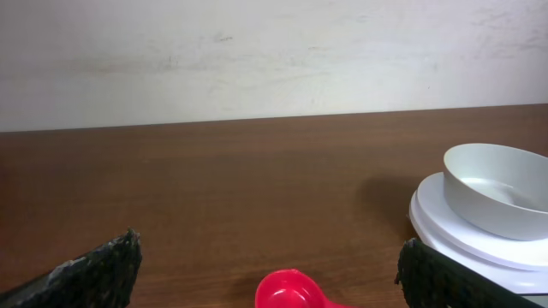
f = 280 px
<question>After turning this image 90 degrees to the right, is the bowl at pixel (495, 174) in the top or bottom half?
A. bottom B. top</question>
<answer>A.</answer>
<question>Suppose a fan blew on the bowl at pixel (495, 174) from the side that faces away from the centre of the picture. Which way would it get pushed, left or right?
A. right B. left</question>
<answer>B.</answer>
